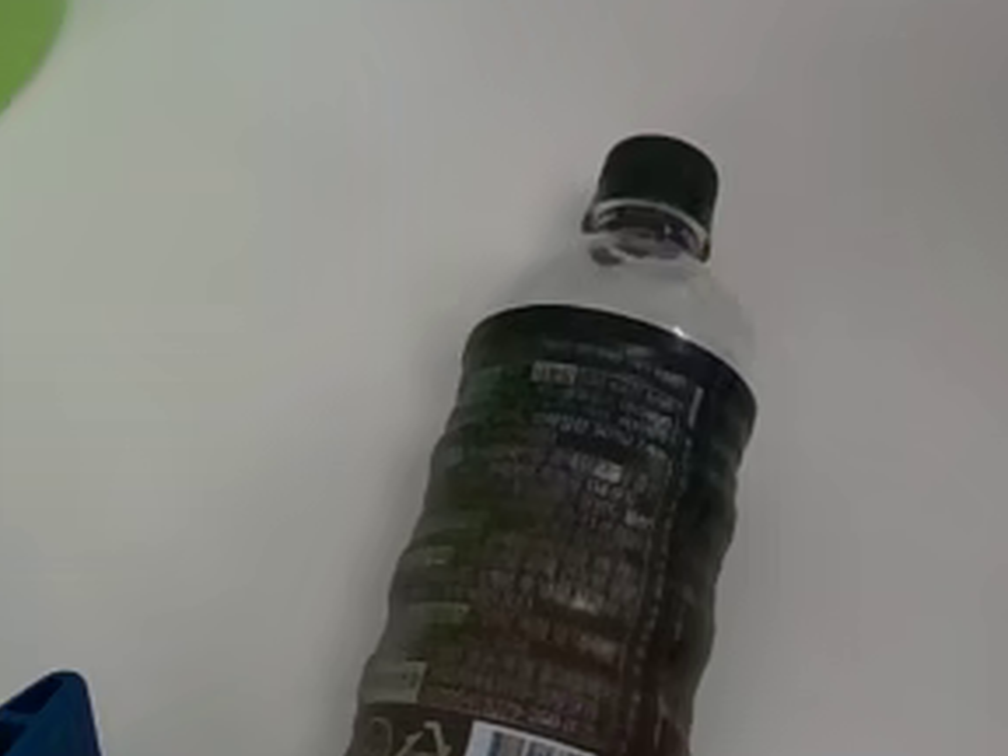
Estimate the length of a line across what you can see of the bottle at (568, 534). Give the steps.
Physical span ≈ 6.4 cm
Endpoints: (425, 491), (719, 581)
Apparent span = √((719 - 425)² + (581 - 491)²) = 307 px
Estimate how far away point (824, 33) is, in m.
0.420
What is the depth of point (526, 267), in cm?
36.9
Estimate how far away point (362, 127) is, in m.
0.393
